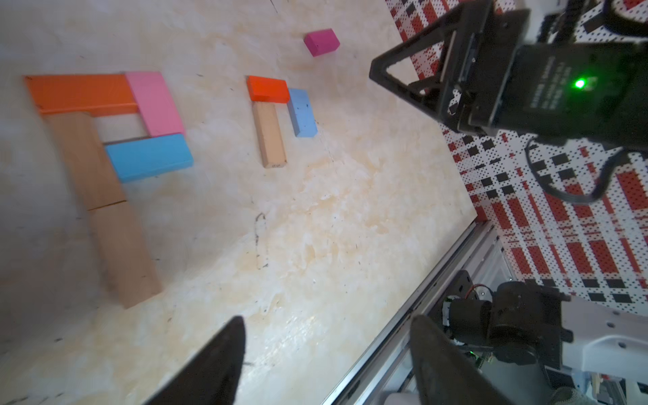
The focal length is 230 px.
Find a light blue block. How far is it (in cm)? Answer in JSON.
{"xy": [145, 158], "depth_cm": 19.8}
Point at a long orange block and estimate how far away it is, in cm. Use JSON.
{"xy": [100, 95], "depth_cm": 19.0}
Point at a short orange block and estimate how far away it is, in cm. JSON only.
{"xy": [268, 90], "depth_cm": 28.9}
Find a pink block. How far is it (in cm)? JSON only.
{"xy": [156, 104], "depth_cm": 21.2}
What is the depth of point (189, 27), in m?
0.263
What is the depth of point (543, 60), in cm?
14.4
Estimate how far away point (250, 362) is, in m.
0.217
